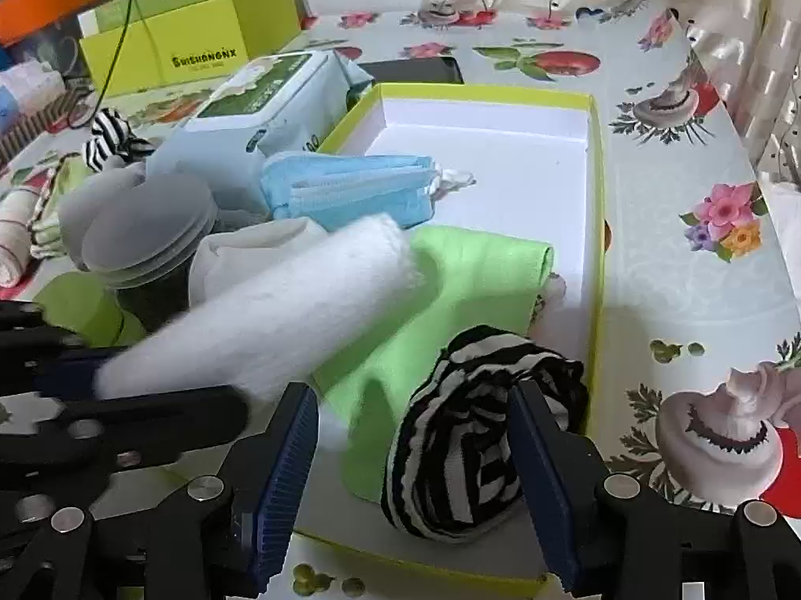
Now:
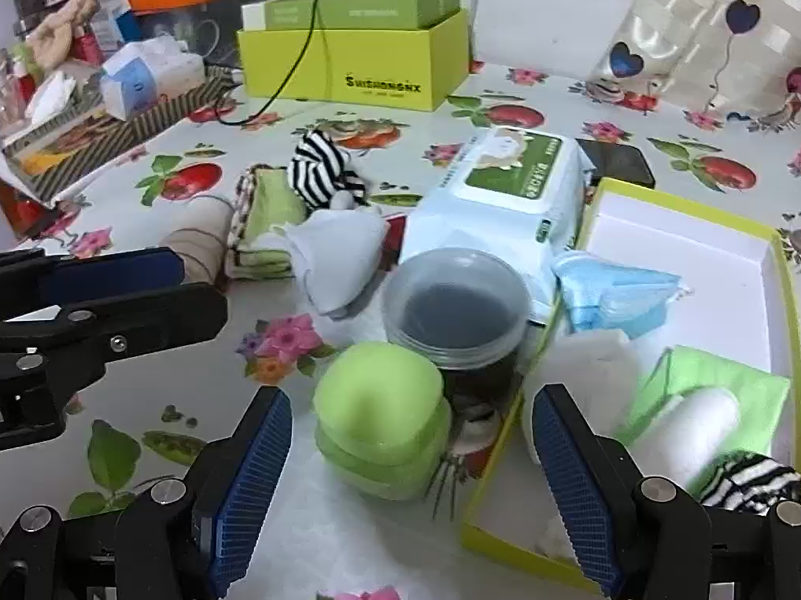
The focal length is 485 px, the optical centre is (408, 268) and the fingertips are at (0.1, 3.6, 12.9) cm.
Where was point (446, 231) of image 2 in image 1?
[172, 165]
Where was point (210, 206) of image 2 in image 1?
[17, 197]
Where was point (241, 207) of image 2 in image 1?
[44, 193]
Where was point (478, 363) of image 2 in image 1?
[149, 275]
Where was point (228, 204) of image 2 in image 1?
[35, 193]
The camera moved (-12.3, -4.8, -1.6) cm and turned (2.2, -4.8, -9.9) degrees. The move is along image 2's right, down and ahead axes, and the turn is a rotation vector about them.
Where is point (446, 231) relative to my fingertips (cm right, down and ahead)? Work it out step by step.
In image 1: (172, 165)
Lens distortion: too large to triangulate
Estimated depth ≈ 27.8 cm
Right of the camera = (x − centre x) × depth / focal length = (446 − 408) × 27.8 / 485 = 2.2 cm
Down from the camera = (y − centre y) × depth / focal length = (231 − 268) × 27.8 / 485 = -2.1 cm
Offset = (right, down, depth) − fingertips = (2.2, -2.1, 27.8) − (0.1, 3.6, 12.9) = (2.1, -5.7, 14.9) cm
Is that point where the fingertips would close? no
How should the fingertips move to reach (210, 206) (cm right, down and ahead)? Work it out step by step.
In image 1: (17, 197)
Lens distortion: too large to triangulate
Estimated depth ≈ 32.6 cm
Right of the camera ≈ -14.3 cm
Down from the camera ≈ -4.5 cm
Offset = (right, down, depth) − fingertips = (-14.3, -4.5, 32.6) − (0.1, 3.6, 12.9) = (-14.4, -8.1, 19.7) cm
Is that point where the fingertips would close? no
